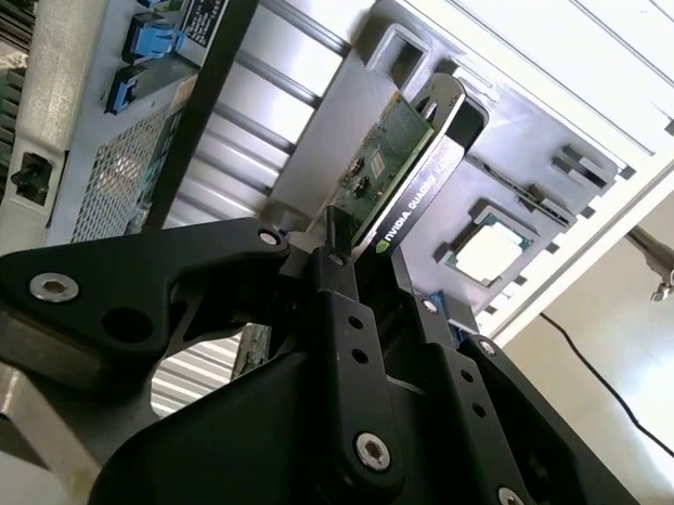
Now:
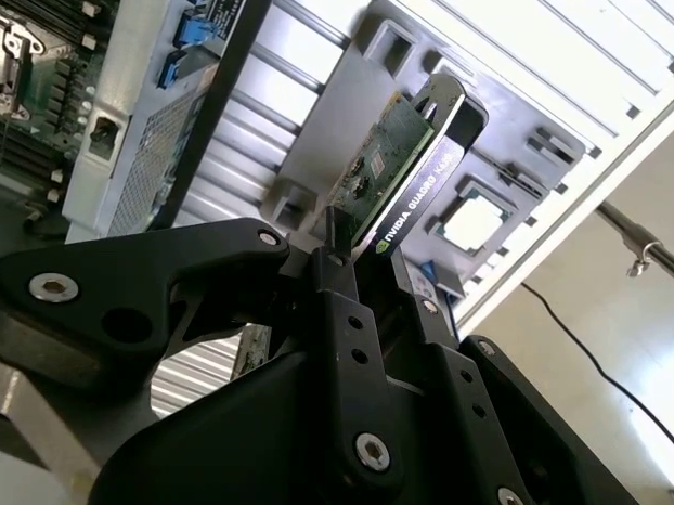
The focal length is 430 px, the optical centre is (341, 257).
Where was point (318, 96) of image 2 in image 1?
[314, 110]
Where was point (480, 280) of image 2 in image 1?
[495, 310]
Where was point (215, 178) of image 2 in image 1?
[198, 201]
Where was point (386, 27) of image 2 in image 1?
[393, 33]
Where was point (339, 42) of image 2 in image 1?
[338, 49]
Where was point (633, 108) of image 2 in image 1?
[673, 124]
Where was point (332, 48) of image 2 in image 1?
[330, 55]
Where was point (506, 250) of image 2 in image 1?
[524, 279]
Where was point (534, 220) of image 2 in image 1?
[556, 247]
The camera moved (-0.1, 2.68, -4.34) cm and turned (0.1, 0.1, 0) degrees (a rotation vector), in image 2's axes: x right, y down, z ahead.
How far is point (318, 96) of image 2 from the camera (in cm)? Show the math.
Match in image 1: (314, 110)
Lens distortion: small
Corrected for the turn = (314, 110) rotated by (-0.1, -0.1, 0) degrees = (313, 111)
Parallax in y = 111 - 96 = 15 px
Pixels from centre = 111 - 257 = -146 px
Depth = (focal length × move down - pixels from centre × move ahead) / parallax = (430 × 2.68 - (-146) × (-4.34)) / 15 = (1152.4 - 633.64) / 15 = 518.76 / 15 = 34.6 cm
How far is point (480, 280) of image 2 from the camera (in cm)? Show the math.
Match in image 1: (495, 310)
Lens distortion: small
Corrected for the turn = (495, 310) rotated by (-0.1, -0.1, 0) degrees = (494, 311)
Parallax in y = 311 - 280 = 31 px
Pixels from centre = 311 - 257 = 54 px
Depth = (focal length × move down - pixels from centre × move ahead) / parallax = (430 × 2.68 - 54 × (-4.34)) / 31 = (1152.4 - (-234.36)) / 31 = 1386.76 / 31 = 44.7 cm
